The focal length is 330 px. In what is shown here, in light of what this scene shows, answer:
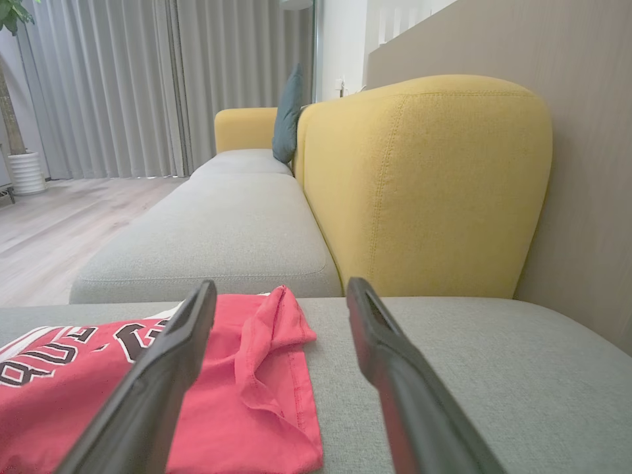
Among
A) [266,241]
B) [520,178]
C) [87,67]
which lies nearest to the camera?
[520,178]

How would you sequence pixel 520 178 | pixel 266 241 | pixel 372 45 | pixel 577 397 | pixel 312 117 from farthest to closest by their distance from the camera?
pixel 372 45, pixel 312 117, pixel 266 241, pixel 520 178, pixel 577 397

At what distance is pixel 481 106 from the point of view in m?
0.525

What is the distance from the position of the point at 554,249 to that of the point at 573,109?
0.738 feet

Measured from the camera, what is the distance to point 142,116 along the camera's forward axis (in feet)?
11.201

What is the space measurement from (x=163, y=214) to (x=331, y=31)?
2.372m

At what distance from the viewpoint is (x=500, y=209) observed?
565 millimetres

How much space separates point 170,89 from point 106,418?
12.973 feet

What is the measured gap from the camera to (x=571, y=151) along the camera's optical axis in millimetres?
569

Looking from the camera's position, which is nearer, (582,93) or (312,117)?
(582,93)

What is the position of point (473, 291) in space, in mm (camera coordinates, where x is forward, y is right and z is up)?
(618, 285, -101)

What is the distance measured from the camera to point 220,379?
0.290m

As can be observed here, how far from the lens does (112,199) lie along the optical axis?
259.5 centimetres

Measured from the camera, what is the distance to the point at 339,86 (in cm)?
230.0

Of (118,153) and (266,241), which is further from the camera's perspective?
(118,153)

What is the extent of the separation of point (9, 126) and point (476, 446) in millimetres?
3945

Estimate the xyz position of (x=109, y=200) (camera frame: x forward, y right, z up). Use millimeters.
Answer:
(2550, -1720, 312)

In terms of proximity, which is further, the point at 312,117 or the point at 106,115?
the point at 106,115

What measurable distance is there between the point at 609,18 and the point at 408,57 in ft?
2.615

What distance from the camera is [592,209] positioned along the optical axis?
52.7cm

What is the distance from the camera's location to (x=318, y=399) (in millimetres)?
283

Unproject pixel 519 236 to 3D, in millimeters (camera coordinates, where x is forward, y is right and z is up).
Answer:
(593, 345, 0)

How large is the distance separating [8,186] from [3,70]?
121.2cm
